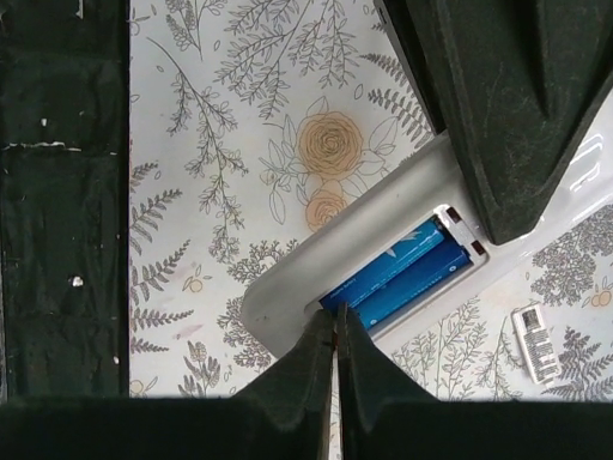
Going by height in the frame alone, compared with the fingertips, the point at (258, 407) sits lower.
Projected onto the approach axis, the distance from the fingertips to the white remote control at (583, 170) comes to 2 cm.
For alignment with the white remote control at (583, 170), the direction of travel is right.
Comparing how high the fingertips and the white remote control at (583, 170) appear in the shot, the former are lower.
